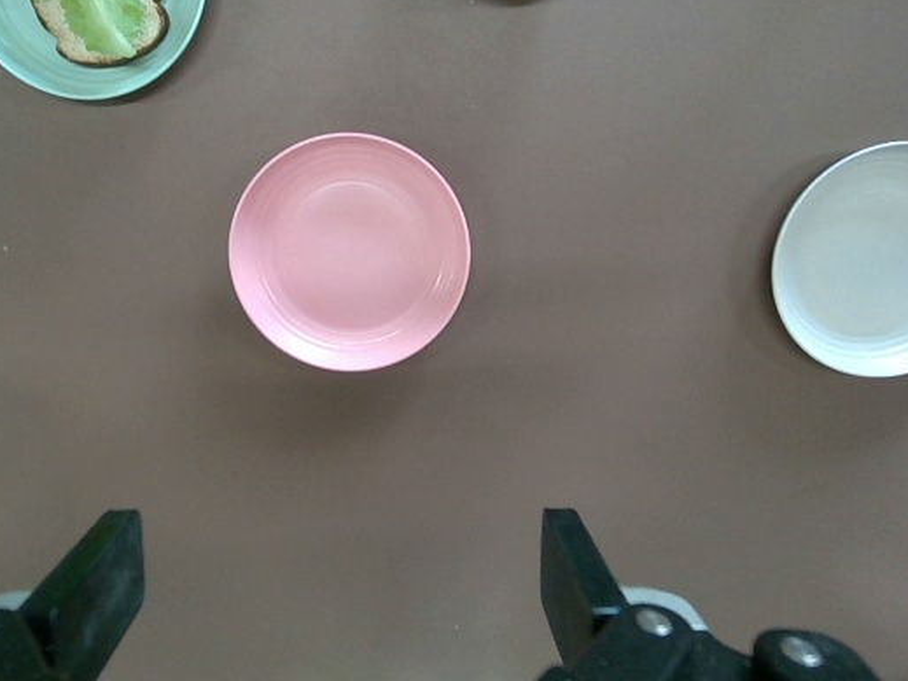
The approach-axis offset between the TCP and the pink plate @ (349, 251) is 16 inches.
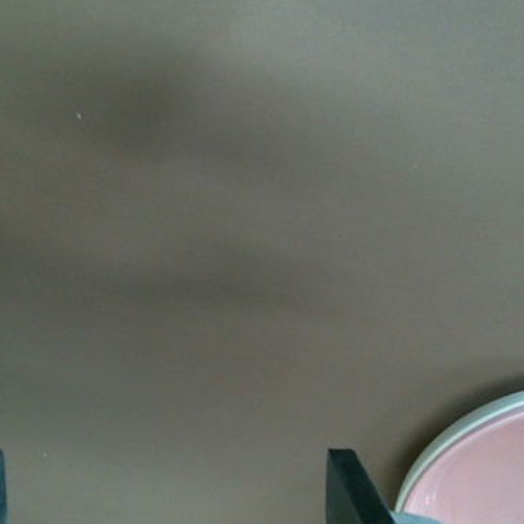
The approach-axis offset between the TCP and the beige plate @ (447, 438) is 6 inches.
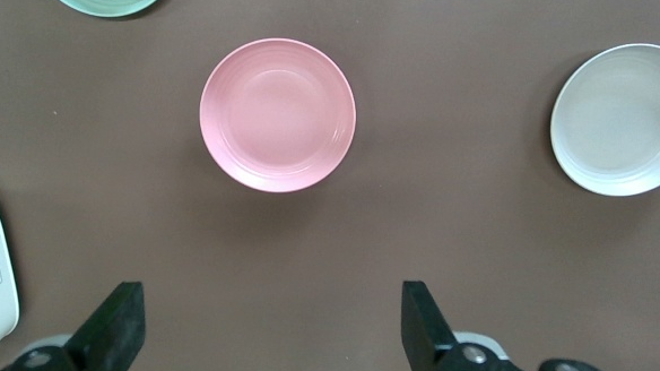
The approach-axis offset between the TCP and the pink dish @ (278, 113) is 16 inches.
